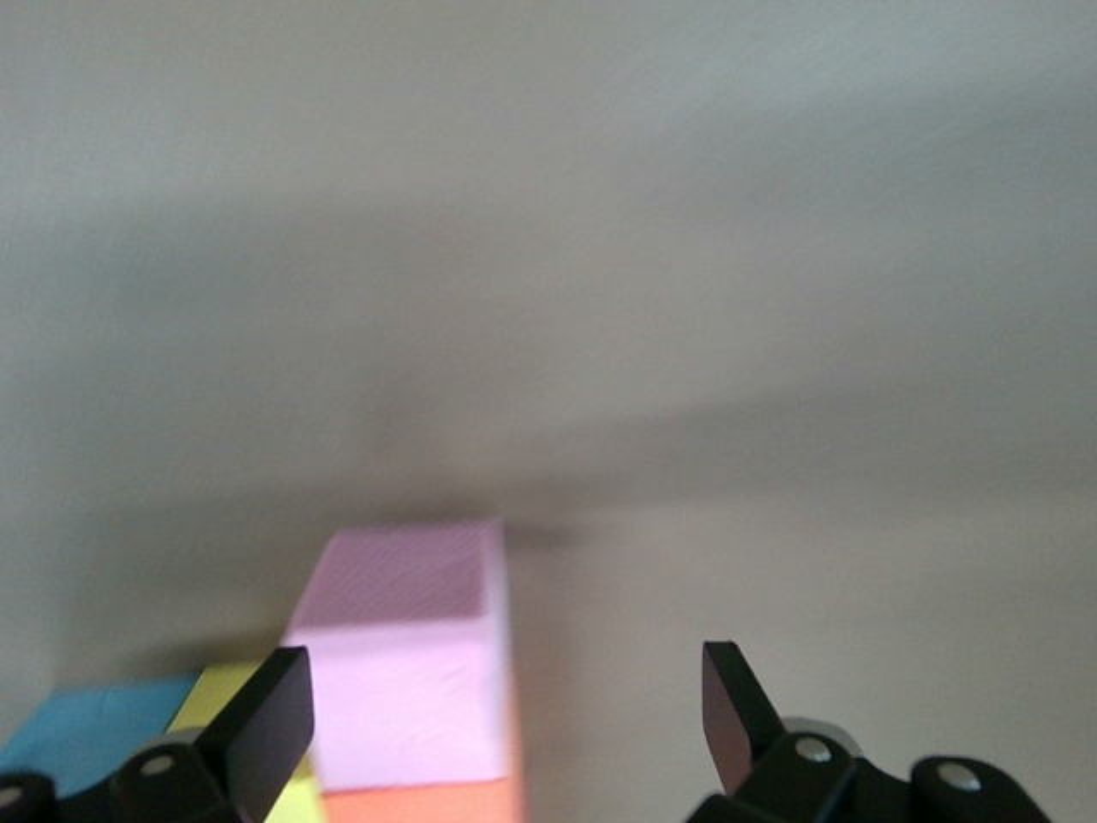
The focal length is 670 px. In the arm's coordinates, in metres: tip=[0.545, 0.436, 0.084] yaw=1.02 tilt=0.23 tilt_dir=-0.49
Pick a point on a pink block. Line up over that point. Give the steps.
Pink block: at (401, 609)
Going straight down, the gripper lands at: (516, 501)
Error right in the picture ≈ -0.032 m
Error up in the picture ≈ -0.004 m
Picture right, in the arm's axes = (cos(yaw), sin(yaw)) = (cos(1.02), sin(1.02)) = (0.523, 0.852)
Picture up, in the arm's axes = (-sin(yaw), cos(yaw)) = (-0.852, 0.523)
Move = error right × picture right + error up × picture up = -0.032 × (0.523, 0.852) + (-0.004) × (-0.852, 0.523) = (-0.013, -0.029) m
Target = tip + move = (0.545, 0.436) + (-0.013, -0.029) = (0.532, 0.407) m
Distance to move = √((-0.013)² + (-0.029)²) = 0.032 m
Already lined up (within 0.02 m)? 0.032 ≥ 0.02, so no
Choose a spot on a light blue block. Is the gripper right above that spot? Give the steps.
Light blue block: at (81, 732)
Going straight down, the gripper lands at: (516, 501)
Error right in the picture ≈ -0.163 m
Error up in the picture ≈ -0.079 m
Picture right, in the arm's axes = (cos(yaw), sin(yaw)) = (cos(1.02), sin(1.02)) = (0.523, 0.852)
Picture up, in the arm's axes = (-sin(yaw), cos(yaw)) = (-0.852, 0.523)
Move = error right × picture right + error up × picture up = -0.163 × (0.523, 0.852) + (-0.079) × (-0.852, 0.523) = (-0.018, -0.180) m
Target = tip + move = (0.545, 0.436) + (-0.018, -0.180) = (0.527, 0.256) m
Distance to move = √((-0.018)² + (-0.180)²) = 0.181 m
Lined up (within 0.02 m)? 0.181 ≥ 0.02, so no
